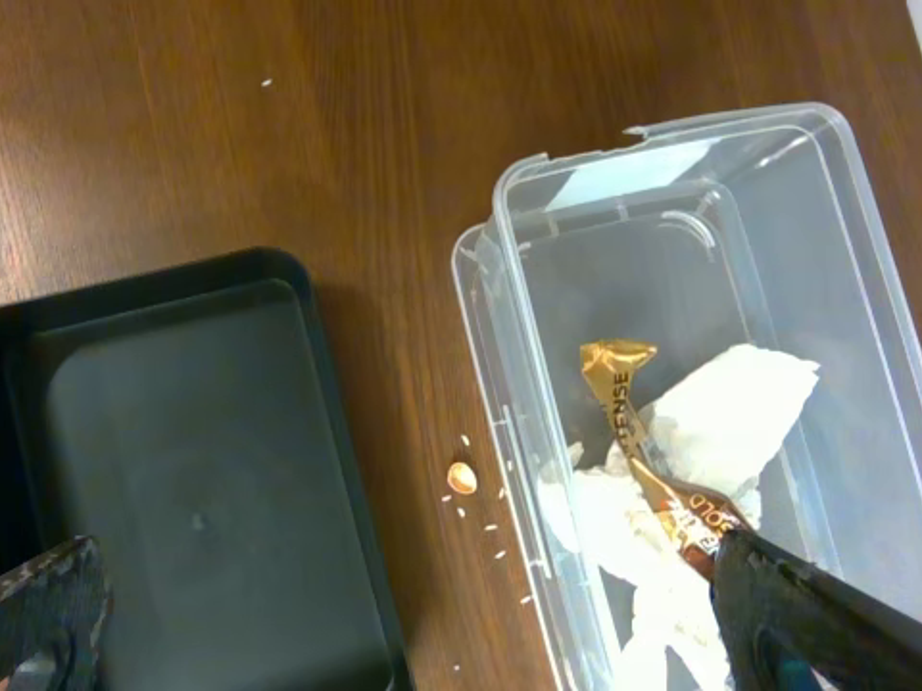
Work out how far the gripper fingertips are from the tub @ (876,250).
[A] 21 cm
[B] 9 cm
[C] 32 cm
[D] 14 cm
[C]
